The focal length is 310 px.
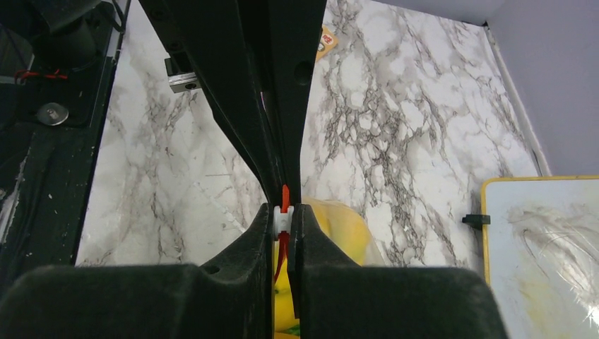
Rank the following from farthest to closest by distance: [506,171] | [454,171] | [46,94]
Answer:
[506,171]
[454,171]
[46,94]

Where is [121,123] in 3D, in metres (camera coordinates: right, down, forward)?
(-0.222, -0.060, 0.375)

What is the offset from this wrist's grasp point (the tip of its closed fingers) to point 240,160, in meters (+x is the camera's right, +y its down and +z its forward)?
(-0.073, -0.033, 0.251)

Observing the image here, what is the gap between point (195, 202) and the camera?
0.365 metres

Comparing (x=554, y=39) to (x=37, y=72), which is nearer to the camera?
(x=37, y=72)

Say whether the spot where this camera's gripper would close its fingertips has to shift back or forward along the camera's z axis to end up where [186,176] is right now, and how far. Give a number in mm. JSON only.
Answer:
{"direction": "forward", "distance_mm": 224}

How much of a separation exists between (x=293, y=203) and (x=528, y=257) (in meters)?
0.406

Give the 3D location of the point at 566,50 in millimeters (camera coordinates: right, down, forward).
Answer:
(492, -226, 563)

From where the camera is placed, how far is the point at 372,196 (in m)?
0.437

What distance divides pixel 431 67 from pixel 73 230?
2.019 ft

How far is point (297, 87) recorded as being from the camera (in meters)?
0.120

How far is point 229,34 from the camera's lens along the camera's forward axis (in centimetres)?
9.7

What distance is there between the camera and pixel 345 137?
1.519 feet

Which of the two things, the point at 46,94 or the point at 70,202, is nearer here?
the point at 70,202

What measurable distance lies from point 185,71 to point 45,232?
10.91 inches

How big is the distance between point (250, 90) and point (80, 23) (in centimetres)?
34.4

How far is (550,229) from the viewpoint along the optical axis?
1.323 feet

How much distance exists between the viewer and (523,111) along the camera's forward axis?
61.9cm

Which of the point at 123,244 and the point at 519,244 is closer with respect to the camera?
the point at 123,244

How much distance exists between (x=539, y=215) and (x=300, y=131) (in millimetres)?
441

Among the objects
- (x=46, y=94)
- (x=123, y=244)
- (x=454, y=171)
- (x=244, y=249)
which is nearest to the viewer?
(x=244, y=249)

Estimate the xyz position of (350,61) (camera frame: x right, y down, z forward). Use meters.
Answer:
(0.083, -0.190, 0.526)

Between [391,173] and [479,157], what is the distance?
18.7 centimetres

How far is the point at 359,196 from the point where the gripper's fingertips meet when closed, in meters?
0.296

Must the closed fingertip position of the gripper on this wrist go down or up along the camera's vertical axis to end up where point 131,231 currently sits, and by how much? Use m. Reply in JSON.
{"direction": "down", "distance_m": 0.047}

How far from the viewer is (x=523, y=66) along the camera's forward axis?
2.098 ft

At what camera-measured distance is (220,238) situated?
0.357 meters
